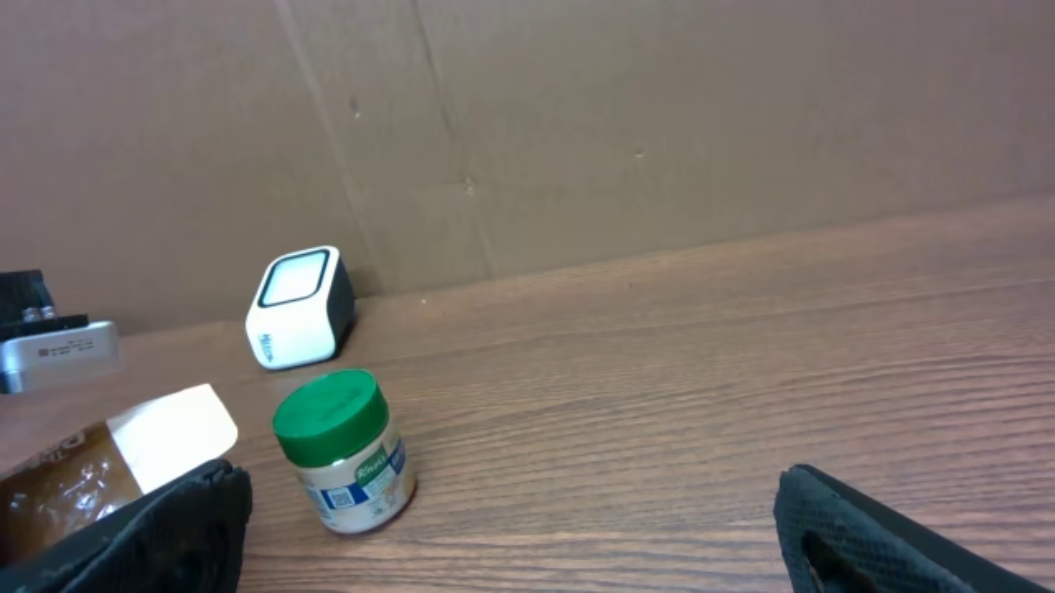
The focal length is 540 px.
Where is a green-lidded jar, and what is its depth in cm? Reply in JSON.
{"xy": [335, 429], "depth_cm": 30.2}
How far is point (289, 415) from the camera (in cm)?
32.1
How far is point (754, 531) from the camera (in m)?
0.276
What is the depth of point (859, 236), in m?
0.530
